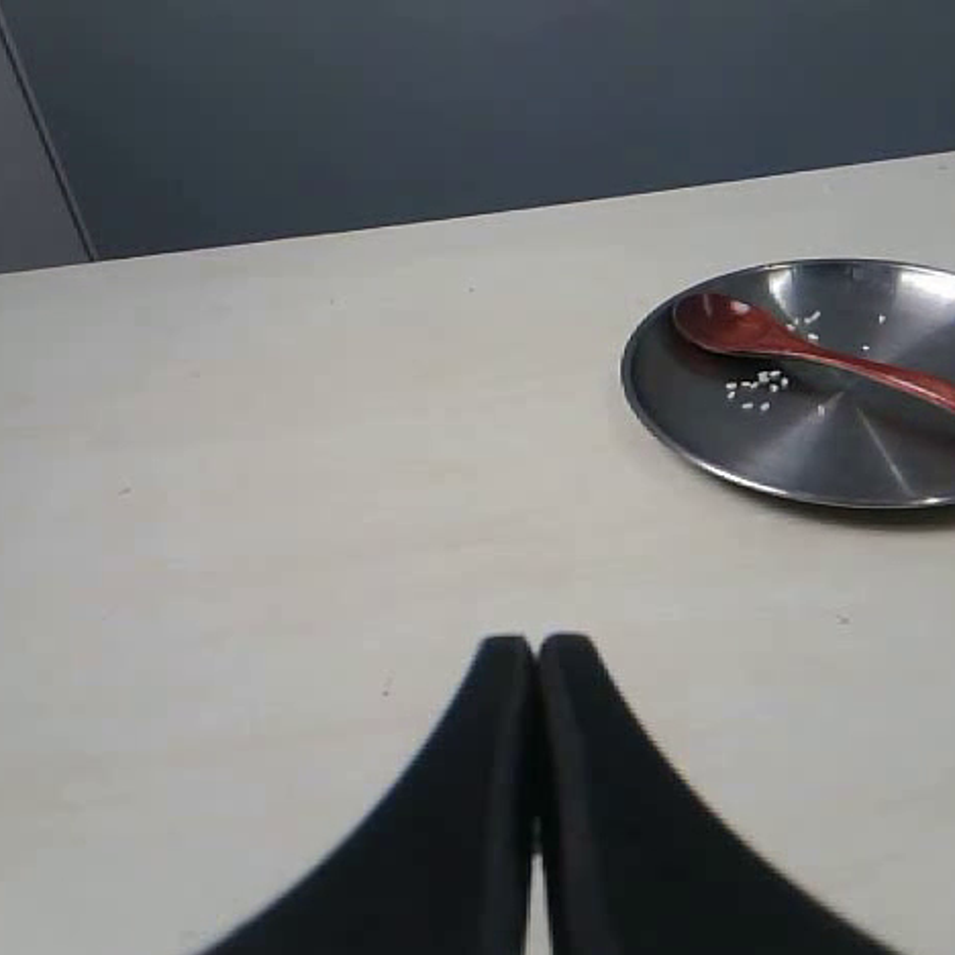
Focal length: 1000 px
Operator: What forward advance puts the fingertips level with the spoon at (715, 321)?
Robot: The spoon is 38.9 cm ahead.
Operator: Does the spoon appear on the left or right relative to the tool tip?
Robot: Looks like right.
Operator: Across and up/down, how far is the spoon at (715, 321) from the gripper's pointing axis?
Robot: It's 9.4 cm to the right and 4.6 cm down in the gripper's frame.
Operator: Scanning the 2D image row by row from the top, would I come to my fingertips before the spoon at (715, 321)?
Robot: No.
